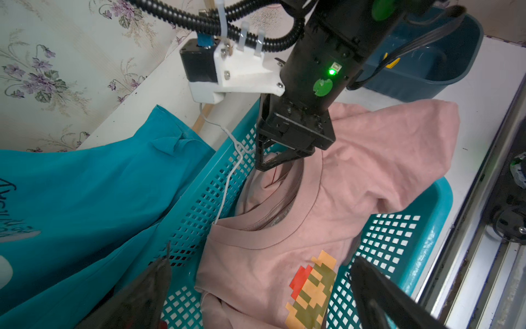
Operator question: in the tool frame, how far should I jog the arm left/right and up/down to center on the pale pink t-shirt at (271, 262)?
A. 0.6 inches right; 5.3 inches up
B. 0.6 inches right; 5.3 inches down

B.

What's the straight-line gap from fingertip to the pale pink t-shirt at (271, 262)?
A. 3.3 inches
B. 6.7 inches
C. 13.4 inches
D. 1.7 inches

B.

